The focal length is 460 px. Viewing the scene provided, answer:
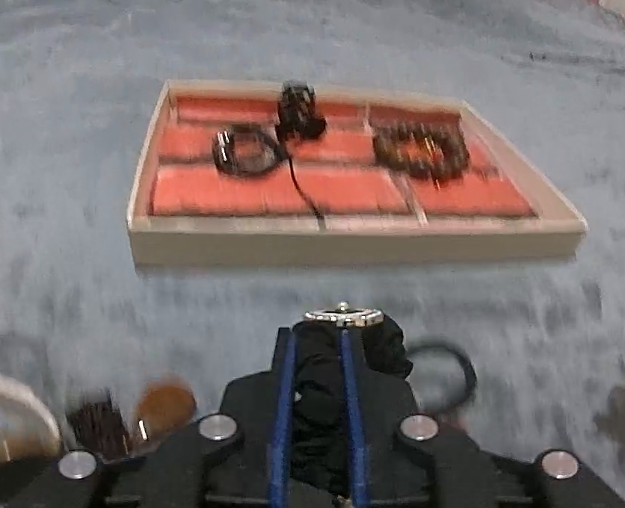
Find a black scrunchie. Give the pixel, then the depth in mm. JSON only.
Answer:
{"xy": [315, 409], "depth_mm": 111}

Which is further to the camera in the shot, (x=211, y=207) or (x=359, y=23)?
(x=359, y=23)

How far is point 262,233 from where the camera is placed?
0.261 meters

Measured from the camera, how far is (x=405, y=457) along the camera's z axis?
72mm

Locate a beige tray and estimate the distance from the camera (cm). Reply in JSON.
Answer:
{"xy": [352, 244], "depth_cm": 27.8}

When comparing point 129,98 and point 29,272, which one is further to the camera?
point 129,98

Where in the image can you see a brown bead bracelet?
(419, 151)

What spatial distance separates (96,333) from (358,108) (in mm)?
357

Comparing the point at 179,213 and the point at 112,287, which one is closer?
the point at 112,287

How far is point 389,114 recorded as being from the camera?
483 mm

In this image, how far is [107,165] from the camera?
1.157 ft

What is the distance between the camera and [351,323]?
0.431ft

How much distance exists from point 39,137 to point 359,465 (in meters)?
0.435

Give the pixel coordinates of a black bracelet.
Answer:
(247,151)

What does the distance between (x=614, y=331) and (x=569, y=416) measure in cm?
9.4

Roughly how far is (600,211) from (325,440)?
415 mm

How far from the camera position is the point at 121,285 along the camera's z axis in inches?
10.04

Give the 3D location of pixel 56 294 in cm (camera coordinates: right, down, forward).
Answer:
(-15.0, 2.6, 24.0)

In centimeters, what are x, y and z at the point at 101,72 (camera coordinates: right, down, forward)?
(-27.8, -23.4, 52.4)

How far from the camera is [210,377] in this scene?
21.9cm

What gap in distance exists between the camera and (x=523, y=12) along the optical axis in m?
0.895
